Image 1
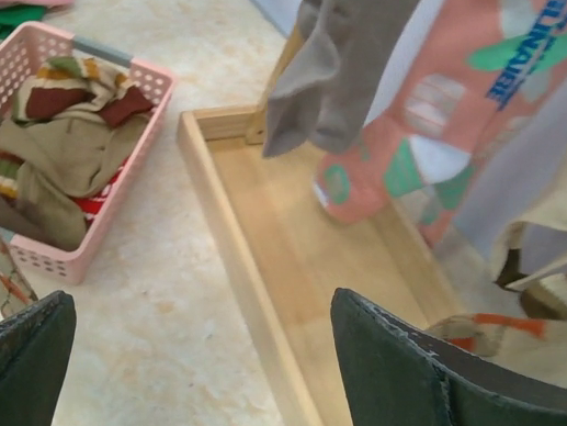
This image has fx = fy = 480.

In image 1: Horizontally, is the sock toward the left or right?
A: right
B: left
A
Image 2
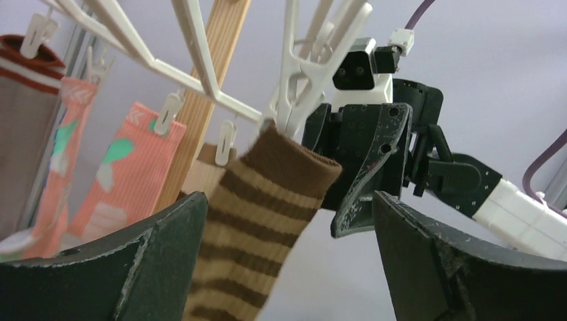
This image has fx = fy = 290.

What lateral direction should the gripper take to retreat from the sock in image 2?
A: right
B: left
A
